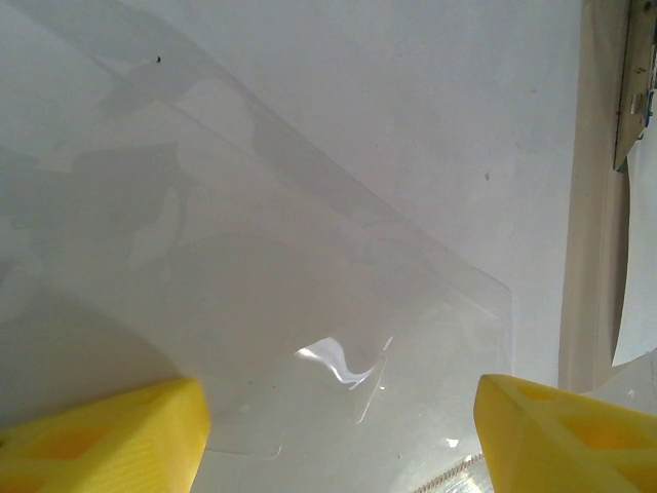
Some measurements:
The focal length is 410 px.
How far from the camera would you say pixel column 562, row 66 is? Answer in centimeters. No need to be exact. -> 15 cm.
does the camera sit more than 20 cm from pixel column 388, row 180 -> No.
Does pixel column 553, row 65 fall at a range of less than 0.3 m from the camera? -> Yes.
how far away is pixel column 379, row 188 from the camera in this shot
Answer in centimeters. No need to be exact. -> 11 cm.
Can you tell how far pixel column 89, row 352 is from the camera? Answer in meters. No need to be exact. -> 0.08 m.
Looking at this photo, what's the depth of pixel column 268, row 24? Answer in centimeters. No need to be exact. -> 9 cm.
